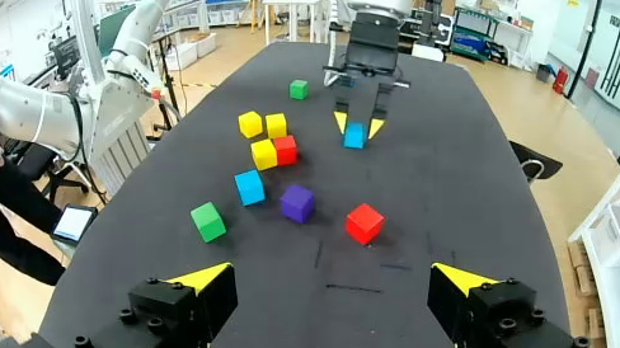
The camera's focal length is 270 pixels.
[request] Sweeping your eyes right to left across the picture, which one do you see second, the red cube at column 363, row 224 or the green cube at column 208, row 221?
[reply] the green cube
[request] To find the green cube at column 208, row 221 in the image after spotting the red cube at column 363, row 224, should I look left or right?
[reply] left
